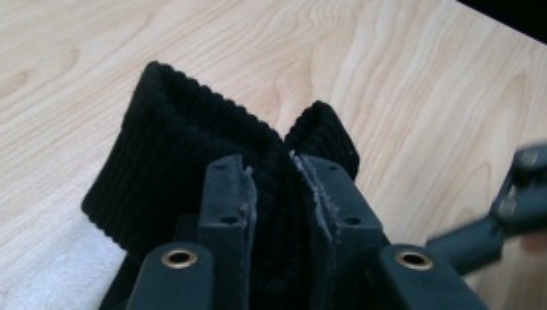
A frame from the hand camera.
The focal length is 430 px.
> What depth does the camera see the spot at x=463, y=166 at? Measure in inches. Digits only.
10.5
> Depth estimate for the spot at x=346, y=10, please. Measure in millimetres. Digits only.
366
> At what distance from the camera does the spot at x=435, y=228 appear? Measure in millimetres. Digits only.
225
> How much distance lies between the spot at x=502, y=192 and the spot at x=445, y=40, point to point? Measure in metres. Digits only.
0.245
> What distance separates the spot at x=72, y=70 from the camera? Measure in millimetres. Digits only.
224
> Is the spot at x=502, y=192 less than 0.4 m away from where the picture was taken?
Yep.
